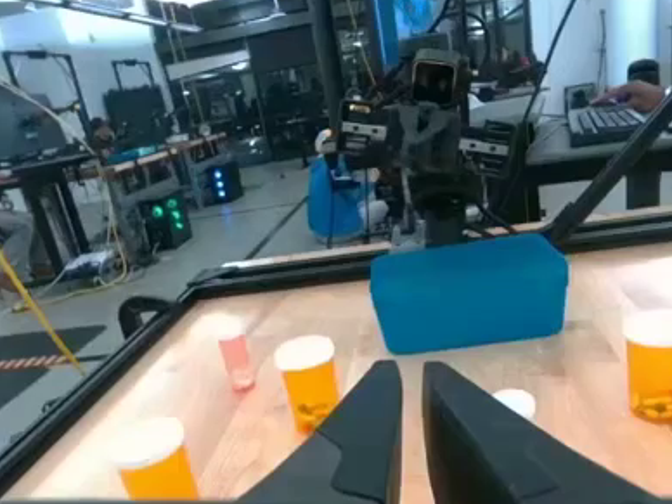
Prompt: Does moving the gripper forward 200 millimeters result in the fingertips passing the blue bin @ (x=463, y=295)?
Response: Nope.

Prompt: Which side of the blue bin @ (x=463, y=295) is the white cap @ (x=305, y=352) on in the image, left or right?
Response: left

